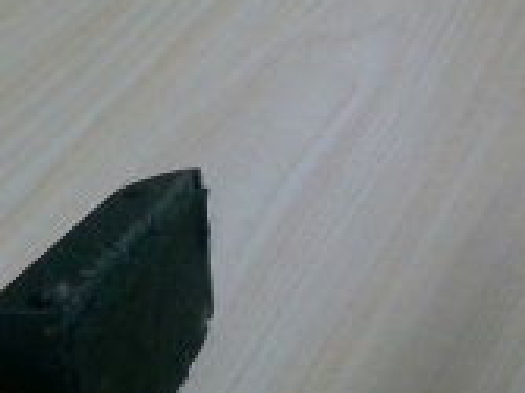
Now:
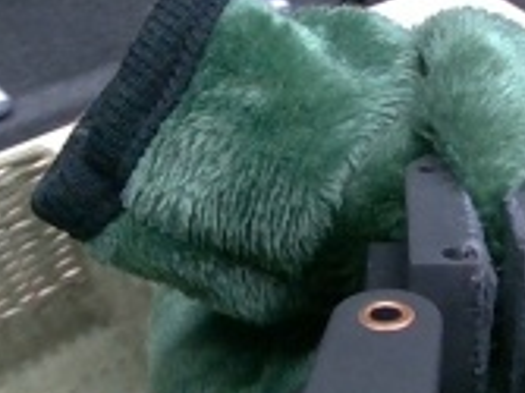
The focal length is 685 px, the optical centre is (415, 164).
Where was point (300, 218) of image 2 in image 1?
out of view
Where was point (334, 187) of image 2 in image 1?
out of view
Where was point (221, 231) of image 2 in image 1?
out of view
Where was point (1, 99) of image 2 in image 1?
out of view
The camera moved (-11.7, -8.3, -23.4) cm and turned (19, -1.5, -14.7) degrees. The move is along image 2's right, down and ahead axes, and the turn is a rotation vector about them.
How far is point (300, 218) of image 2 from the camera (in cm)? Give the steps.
In image 1: out of view, so can't triangulate
Estimated depth ≈ 10.9 cm
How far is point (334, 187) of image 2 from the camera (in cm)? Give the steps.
In image 1: out of view, so can't triangulate
Estimated depth ≈ 10.9 cm
